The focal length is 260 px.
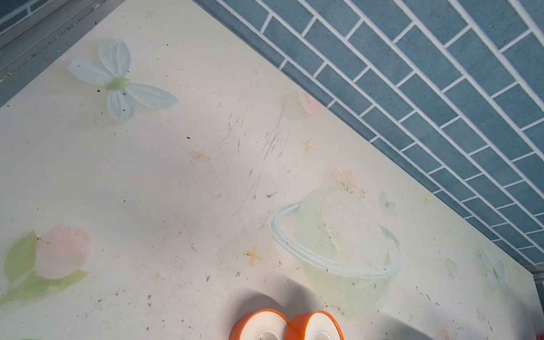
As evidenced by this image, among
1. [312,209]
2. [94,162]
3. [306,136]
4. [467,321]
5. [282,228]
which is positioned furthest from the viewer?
[467,321]

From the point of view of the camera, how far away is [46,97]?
0.264m

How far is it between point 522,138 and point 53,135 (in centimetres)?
73.1

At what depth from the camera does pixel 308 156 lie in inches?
17.49

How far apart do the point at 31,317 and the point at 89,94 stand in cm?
21.7

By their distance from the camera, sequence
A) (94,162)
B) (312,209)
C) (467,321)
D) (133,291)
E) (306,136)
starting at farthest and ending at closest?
(467,321), (306,136), (312,209), (94,162), (133,291)

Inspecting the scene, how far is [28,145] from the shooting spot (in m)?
0.235

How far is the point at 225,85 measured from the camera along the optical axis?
0.412 metres

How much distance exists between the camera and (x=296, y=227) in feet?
1.196

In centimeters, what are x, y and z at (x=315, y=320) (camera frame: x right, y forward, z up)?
(4.6, 26.7, -15.2)

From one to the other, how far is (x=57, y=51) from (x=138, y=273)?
258 millimetres

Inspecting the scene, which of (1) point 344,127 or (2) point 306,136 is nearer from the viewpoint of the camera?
(2) point 306,136

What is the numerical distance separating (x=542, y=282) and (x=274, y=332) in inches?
35.54

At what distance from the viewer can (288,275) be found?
325 millimetres

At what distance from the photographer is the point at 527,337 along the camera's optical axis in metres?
0.604

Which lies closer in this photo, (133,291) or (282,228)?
(133,291)

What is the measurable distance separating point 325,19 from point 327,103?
146mm

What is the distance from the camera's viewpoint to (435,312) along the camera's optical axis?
0.454 meters

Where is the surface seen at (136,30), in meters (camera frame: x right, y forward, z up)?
(-0.188, 0.367, 0.177)

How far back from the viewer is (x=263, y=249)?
1.054 feet

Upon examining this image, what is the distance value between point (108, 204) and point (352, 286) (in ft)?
1.101

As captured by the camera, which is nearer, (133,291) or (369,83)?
(133,291)

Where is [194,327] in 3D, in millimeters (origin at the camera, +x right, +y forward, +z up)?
(-79, 241, -148)
